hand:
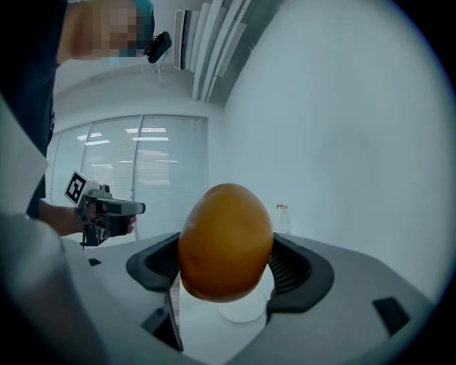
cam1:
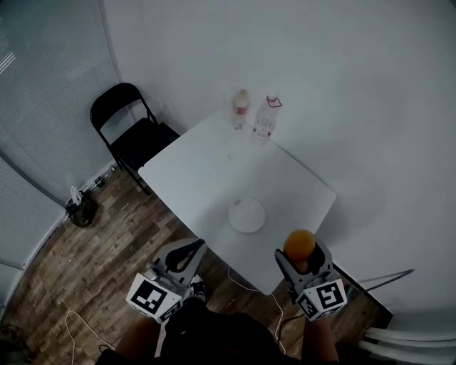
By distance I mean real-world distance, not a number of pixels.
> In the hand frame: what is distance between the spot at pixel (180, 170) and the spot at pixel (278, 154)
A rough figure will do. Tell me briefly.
Somewhere around 139 centimeters.
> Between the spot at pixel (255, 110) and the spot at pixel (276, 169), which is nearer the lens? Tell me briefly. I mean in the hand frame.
The spot at pixel (276, 169) sits closer.
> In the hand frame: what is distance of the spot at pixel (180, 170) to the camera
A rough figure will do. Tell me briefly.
156 centimeters or so.
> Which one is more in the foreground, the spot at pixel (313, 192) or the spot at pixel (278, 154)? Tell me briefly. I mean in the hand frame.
The spot at pixel (313, 192), it seems.
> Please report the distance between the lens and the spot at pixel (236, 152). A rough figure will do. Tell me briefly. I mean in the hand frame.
I'd say 131 centimeters.
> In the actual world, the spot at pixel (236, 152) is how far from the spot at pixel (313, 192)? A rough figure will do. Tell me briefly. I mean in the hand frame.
approx 101 centimeters
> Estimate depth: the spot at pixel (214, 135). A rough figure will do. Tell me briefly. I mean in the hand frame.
I'd say 179 centimeters.
